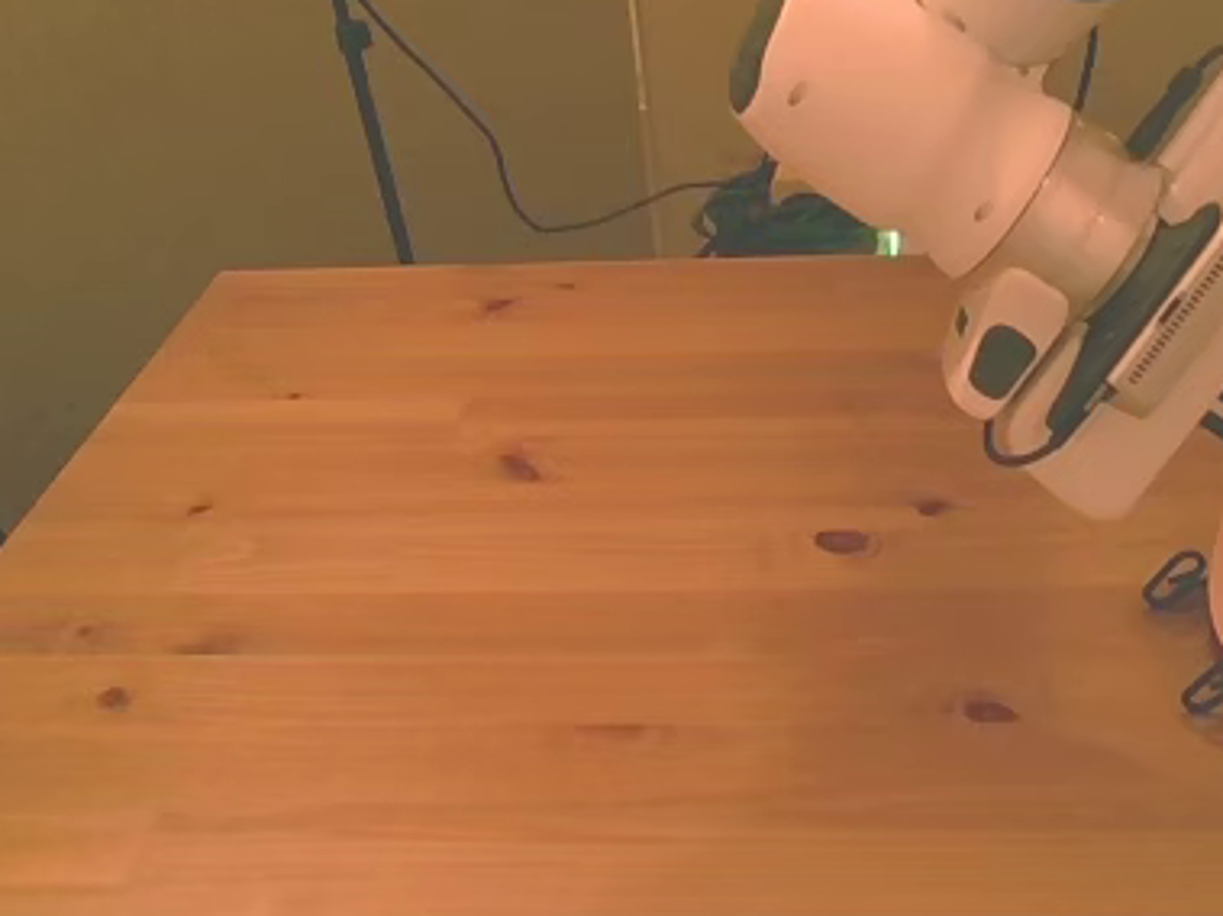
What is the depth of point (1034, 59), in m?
0.55
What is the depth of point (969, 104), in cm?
50.2
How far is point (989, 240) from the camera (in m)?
0.51
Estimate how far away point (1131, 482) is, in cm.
56.2
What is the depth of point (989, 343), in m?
0.53
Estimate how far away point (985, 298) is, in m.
0.54
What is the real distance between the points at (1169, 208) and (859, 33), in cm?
14.8
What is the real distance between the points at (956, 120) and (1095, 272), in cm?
8.3
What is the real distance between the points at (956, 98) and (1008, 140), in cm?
2.7
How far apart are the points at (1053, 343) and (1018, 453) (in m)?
0.05
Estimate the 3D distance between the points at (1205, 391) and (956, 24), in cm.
19.0
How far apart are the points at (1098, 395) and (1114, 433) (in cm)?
1.9
